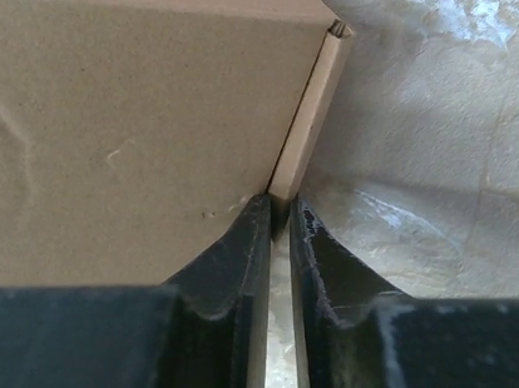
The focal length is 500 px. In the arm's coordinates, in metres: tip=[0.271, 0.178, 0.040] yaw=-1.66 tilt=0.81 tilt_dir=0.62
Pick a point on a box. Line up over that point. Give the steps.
Box: at (94, 81)
Going straight down, the gripper lands at: (279, 204)
Gap right in the image ≈ -0.016 m
Gap up in the image ≈ 0.043 m
Image right, in the arm's axes = (cos(yaw), sin(yaw)) = (cos(-1.66), sin(-1.66)) = (-0.089, -0.996)
Image up, in the arm's axes = (-sin(yaw), cos(yaw)) = (0.996, -0.089)
Move = gap right × image right + gap up × image up = -0.016 × (-0.089, -0.996) + 0.043 × (0.996, -0.089) = (0.044, 0.012) m
Goal = tip + move = (0.271, 0.178) + (0.044, 0.012) = (0.315, 0.190) m
Distance to move = √(0.044² + 0.012²) = 0.046 m
Lined up before the move (within 0.02 m)? 0.046 ≥ 0.02, so no
